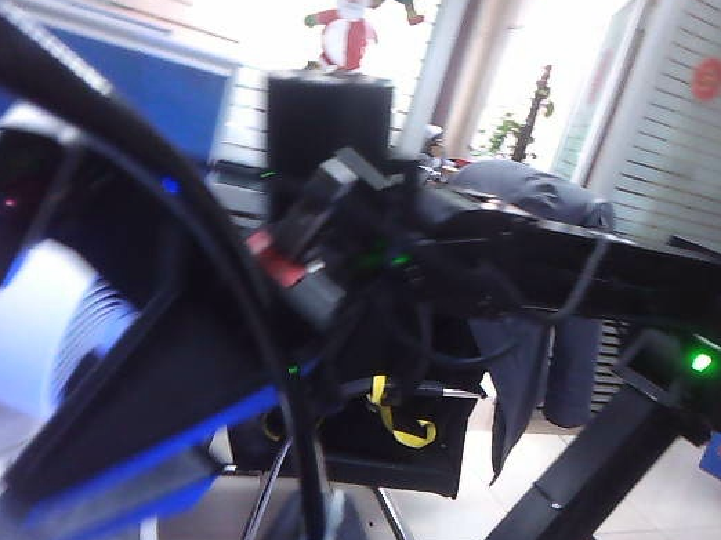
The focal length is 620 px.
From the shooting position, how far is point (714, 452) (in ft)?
8.083

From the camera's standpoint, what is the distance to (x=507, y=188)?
4.605 feet

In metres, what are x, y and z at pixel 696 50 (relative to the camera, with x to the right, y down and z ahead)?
(1.152, -0.753, 2.099)

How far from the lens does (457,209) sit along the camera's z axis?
0.967ft

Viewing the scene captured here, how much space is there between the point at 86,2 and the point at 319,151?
1.564 m

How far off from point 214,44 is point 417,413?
108.8 centimetres

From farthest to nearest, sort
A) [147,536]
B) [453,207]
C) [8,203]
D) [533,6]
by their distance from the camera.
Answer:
[533,6], [147,536], [453,207], [8,203]

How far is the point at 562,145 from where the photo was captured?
2487 mm

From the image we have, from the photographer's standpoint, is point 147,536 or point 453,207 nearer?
point 453,207

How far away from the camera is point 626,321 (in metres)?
0.356

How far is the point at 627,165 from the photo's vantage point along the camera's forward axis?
220.7 cm

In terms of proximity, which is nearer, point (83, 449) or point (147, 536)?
point (83, 449)

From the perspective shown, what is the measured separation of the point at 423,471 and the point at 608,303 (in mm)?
1049

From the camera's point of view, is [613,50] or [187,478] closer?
[187,478]

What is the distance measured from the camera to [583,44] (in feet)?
8.053

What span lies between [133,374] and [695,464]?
113.34 inches

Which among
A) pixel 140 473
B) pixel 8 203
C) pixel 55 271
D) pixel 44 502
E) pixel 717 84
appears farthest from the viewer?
pixel 717 84

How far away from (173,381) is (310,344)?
43mm

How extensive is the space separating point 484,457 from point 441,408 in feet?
2.940

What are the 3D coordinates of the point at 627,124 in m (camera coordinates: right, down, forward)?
(0.928, -0.504, 2.141)

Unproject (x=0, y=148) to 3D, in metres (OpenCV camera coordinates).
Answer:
(-0.118, -0.040, 0.210)

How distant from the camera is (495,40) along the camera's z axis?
3.134 meters

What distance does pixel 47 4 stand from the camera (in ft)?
1.769
